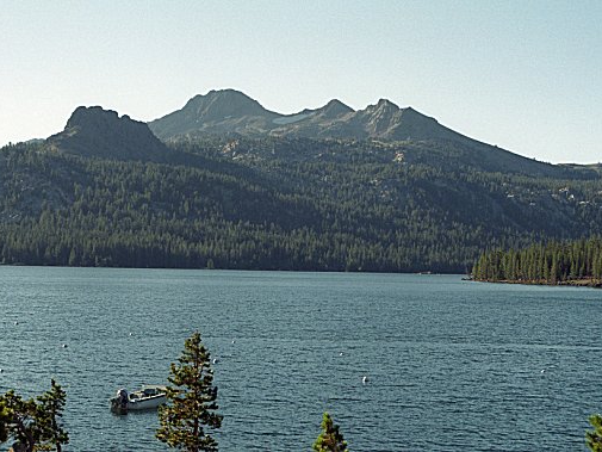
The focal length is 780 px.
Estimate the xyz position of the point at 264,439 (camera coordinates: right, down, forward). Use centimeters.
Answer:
(-365, 2103, 7661)

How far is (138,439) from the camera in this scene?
78415 mm

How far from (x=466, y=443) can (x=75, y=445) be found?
38.2m

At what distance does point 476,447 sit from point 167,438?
32.3m

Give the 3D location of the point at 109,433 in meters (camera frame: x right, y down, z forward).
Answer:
(-19.68, 21.28, 79.18)

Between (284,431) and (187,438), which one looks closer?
(187,438)

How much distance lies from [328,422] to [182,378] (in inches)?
956

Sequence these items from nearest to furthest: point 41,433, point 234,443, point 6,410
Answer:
point 6,410 < point 41,433 < point 234,443

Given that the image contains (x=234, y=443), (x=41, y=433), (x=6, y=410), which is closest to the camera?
(x=6, y=410)

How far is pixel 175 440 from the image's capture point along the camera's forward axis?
59235mm

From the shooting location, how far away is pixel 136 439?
78.3 metres

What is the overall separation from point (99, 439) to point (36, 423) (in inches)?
1026

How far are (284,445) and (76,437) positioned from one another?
67.6ft

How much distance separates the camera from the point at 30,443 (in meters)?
44.2

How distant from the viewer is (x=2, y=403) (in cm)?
3014

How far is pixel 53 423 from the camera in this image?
57.0 m

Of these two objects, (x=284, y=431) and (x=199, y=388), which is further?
(x=284, y=431)

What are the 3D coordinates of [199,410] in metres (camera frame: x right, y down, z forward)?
(-7.72, 14.07, 59.02)

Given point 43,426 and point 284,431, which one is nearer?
point 43,426

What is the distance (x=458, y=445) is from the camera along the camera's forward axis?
77.0 m

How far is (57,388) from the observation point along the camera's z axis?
57.4 m

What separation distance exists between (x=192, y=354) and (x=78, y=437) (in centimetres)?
2405

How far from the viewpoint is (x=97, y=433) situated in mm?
78578
